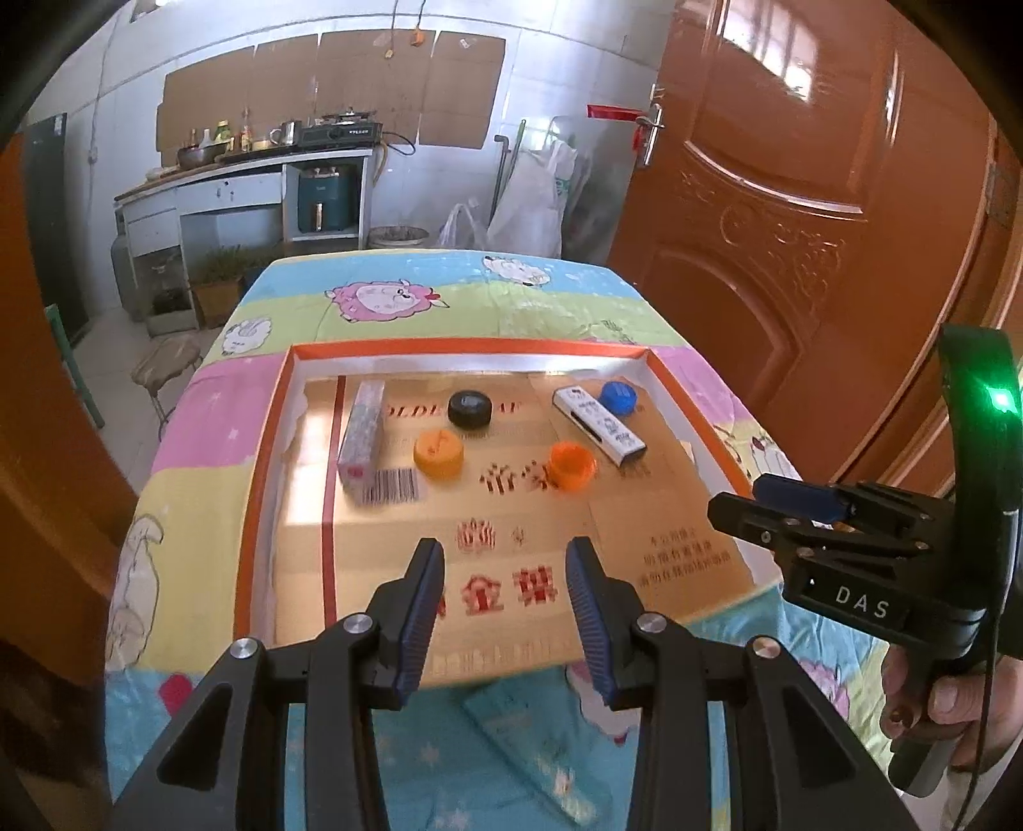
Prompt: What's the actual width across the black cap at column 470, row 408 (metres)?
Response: approximately 0.029 m

